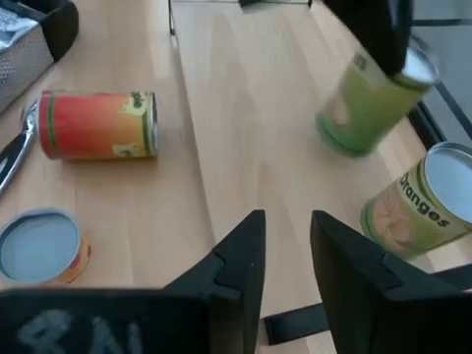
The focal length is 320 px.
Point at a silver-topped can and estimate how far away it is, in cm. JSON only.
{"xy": [374, 98], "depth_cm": 25.8}
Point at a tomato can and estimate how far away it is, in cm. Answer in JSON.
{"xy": [41, 249], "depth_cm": 26.3}
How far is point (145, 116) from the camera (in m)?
0.30
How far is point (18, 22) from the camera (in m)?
0.34
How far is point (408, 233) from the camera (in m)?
0.26
